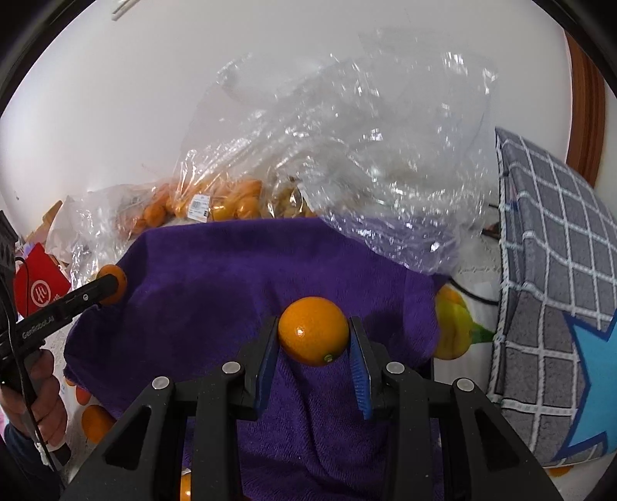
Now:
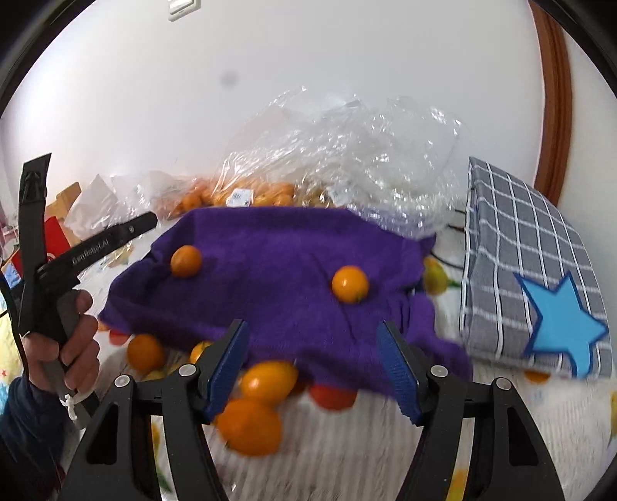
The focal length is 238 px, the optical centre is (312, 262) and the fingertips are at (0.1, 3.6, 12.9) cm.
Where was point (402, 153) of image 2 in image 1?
[402, 125]
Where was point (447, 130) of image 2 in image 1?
[472, 85]
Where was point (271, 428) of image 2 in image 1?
out of view
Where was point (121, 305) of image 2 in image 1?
[76, 365]
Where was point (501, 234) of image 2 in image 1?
[550, 252]
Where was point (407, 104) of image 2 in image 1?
[399, 46]
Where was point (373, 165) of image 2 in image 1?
[361, 147]
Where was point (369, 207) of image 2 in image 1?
[353, 216]
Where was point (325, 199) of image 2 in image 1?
[296, 201]
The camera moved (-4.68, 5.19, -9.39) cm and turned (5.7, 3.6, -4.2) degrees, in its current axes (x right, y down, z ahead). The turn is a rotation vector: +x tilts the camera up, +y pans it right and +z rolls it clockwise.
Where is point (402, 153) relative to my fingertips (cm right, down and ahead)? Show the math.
Same point in image 1: (402, 125)
Lens distortion: too large to triangulate
Estimated depth ≈ 27.3 cm
Right of the camera ≈ 11.8 cm
Down from the camera ≈ -14.4 cm
From the fingertips = (right, down, depth) - fingertips = (11.8, -14.4, 27.3) - (0.1, 3.6, 12.9) = (11.7, -18.0, 14.4) cm
Between the fingers? no
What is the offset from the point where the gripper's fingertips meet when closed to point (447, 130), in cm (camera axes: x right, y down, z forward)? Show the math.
Same point in image 1: (472, 85)
Lens distortion: too large to triangulate
Estimated depth ≈ 20.6 cm
Right of the camera ≈ 15.3 cm
Down from the camera ≈ -15.0 cm
From the fingertips = (right, down, depth) - fingertips = (15.3, -15.0, 20.6) - (0.1, 3.6, 12.9) = (15.2, -18.6, 7.7) cm
Between the fingers? no
